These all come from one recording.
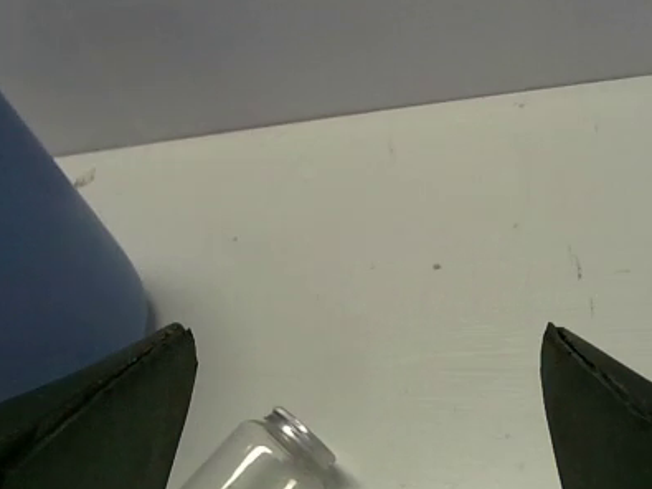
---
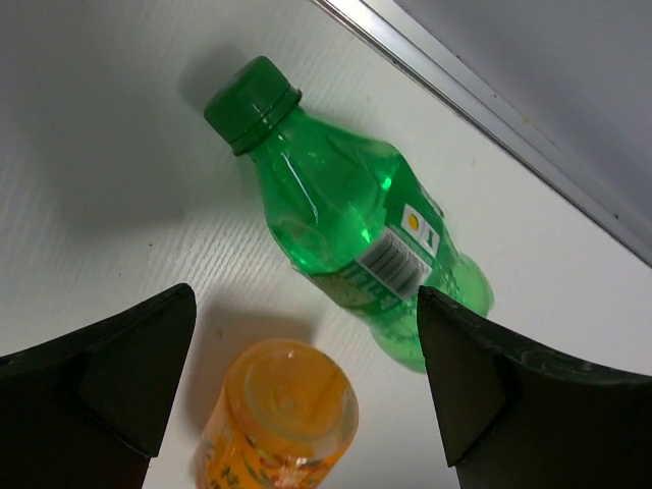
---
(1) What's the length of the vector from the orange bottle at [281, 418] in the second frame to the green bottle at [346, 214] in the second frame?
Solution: Roughly 89 millimeters in a straight line.
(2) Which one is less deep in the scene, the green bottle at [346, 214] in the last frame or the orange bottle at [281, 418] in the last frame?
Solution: Looks like the green bottle.
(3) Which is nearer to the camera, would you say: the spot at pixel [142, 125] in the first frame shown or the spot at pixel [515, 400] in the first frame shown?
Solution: The spot at pixel [515, 400] in the first frame shown is in front.
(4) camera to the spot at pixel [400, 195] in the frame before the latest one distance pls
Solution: The depth is 594 millimeters.
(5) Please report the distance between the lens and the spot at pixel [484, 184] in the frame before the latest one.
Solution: Close to 567 millimeters.
